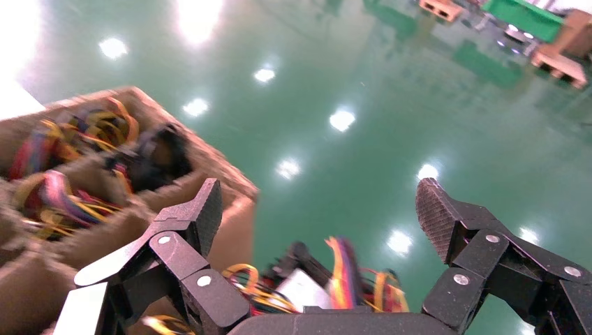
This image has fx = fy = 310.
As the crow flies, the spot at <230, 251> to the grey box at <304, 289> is 10.0 centimeters.
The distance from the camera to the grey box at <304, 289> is 33.9 centimeters.
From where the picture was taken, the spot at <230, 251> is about 36.7 centimeters away.
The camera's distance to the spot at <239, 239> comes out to 37.4 centimeters.
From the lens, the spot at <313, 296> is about 33.7 centimeters away.
